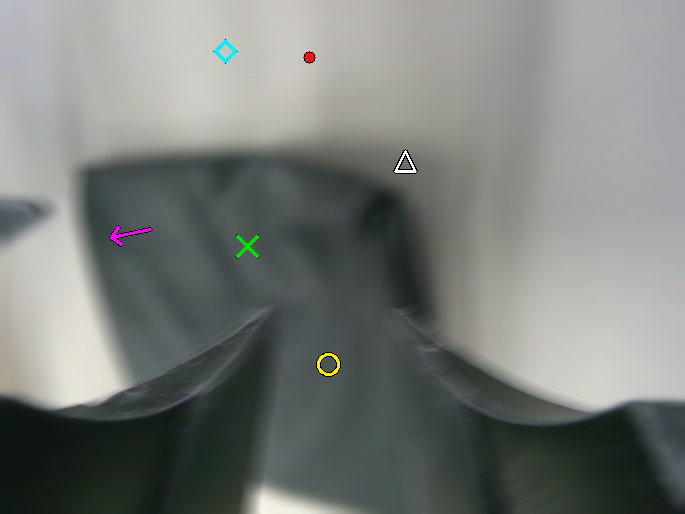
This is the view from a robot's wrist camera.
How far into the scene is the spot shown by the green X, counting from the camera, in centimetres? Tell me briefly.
Around 24.5 cm.
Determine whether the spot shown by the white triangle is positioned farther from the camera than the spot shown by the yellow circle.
No
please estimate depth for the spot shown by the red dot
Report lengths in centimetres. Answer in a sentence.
The depth is 21.4 cm.
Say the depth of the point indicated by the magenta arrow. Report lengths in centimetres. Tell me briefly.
29.6 cm, roughly.
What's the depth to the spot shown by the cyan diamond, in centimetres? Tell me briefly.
23.7 cm from the camera.
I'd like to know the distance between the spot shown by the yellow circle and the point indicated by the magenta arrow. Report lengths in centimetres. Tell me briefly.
Best guess: 18.1 cm.
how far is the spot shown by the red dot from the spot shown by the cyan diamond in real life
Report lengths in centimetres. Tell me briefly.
Estimated: 5.7 cm.
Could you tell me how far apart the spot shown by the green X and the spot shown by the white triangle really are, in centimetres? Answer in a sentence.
I'd say 10.3 cm.
